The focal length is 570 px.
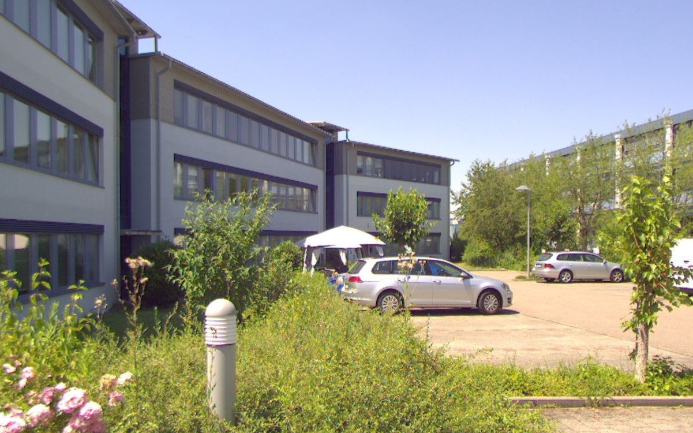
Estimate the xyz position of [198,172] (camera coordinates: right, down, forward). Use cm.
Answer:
(-724, -204, 2785)

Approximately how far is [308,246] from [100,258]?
392 inches

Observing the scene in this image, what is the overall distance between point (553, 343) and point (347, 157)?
123 feet

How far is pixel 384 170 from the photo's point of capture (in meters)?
49.9

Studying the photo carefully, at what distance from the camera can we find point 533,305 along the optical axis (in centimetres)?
1554

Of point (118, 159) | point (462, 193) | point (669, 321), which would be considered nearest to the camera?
point (669, 321)

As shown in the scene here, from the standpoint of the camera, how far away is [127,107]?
24284 mm

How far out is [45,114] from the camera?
626 inches

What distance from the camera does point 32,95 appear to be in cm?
1467

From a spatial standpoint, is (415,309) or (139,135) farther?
(139,135)

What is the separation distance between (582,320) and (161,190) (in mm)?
18352

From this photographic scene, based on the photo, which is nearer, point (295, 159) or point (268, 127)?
point (268, 127)

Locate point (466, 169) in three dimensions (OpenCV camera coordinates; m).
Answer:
(9.49, -3.55, 45.11)

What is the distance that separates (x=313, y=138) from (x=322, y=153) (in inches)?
70.7

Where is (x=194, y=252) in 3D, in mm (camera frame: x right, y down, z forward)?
(-2341, 539, 8737)

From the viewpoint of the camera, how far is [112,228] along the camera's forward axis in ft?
68.6

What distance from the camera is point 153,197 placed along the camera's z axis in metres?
24.2

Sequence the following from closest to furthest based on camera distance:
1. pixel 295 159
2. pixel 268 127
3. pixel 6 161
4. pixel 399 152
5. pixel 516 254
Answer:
pixel 6 161, pixel 268 127, pixel 295 159, pixel 516 254, pixel 399 152

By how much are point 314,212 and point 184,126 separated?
16.4 m

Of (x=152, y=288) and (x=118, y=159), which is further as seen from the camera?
(x=118, y=159)

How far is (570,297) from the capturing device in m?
17.5

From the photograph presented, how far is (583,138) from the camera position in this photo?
3848cm

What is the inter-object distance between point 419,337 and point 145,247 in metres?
12.8
